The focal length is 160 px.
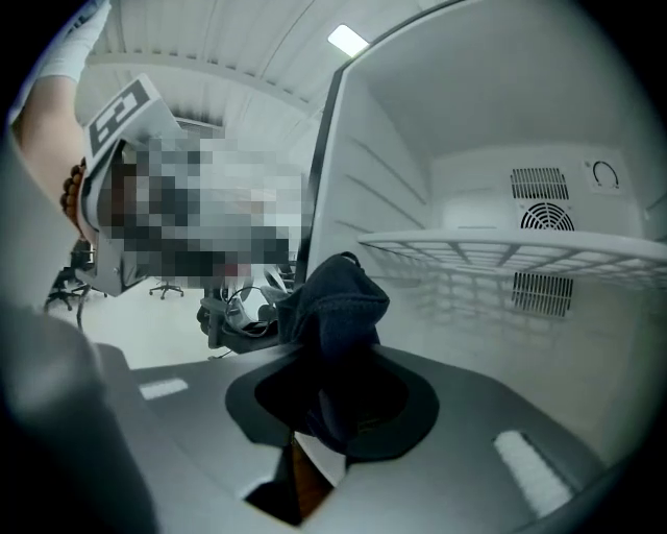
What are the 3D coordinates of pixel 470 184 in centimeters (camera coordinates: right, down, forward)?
(20.8, -12.5, 18.5)

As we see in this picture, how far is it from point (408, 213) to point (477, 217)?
0.12 m

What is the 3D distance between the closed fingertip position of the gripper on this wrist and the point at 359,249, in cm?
7.4

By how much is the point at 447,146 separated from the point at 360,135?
0.18 metres

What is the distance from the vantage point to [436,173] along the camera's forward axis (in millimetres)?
226

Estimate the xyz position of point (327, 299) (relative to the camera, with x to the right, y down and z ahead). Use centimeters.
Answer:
(-0.5, 2.1, 9.3)

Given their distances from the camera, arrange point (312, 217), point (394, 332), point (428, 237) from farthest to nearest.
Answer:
1. point (394, 332)
2. point (312, 217)
3. point (428, 237)

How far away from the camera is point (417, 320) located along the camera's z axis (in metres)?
0.23

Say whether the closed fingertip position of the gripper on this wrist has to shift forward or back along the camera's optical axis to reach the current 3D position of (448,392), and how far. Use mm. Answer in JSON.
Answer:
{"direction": "back", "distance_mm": 63}

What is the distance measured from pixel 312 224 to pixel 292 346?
84 millimetres

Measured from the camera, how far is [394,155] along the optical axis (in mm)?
157

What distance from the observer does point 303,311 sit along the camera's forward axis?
0.10 meters

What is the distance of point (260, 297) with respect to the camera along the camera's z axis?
741mm

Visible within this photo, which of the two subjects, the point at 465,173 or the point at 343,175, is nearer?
the point at 343,175

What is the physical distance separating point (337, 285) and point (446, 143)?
0.925 ft

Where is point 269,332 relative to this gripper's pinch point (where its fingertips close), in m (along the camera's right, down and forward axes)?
(-0.342, 0.300, 0.635)

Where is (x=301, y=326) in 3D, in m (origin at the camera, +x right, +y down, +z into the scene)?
(-0.022, 0.040, 0.094)

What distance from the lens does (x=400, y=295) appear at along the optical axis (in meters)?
0.18

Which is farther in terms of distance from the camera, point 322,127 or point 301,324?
point 322,127

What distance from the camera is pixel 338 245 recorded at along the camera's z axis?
11.8 cm

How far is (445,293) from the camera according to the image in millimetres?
211

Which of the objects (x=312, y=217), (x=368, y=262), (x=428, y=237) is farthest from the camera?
(x=368, y=262)

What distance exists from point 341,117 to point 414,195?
0.438 feet

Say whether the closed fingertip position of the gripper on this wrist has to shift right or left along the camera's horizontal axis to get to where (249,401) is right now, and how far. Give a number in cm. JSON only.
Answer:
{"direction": "left", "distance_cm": 2.4}

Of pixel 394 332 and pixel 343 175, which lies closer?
pixel 343 175

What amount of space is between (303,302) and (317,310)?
1.2 centimetres

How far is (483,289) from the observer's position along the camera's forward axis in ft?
0.56
